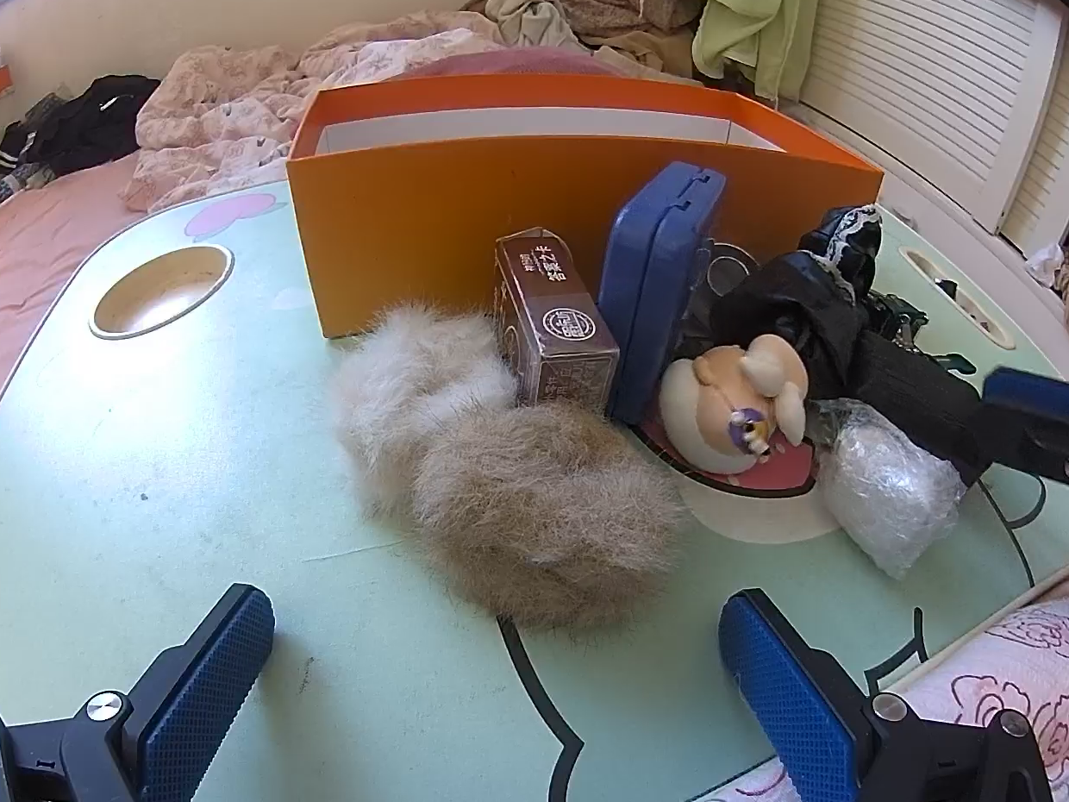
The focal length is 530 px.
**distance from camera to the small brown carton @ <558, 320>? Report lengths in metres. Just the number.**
0.120

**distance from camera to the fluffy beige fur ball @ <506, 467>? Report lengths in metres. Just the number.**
0.102

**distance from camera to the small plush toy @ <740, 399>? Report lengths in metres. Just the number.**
0.119

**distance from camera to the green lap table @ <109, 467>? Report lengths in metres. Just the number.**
0.140

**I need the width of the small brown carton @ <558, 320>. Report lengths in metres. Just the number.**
0.026

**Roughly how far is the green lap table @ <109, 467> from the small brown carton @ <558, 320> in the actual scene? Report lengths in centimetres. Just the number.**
14.6

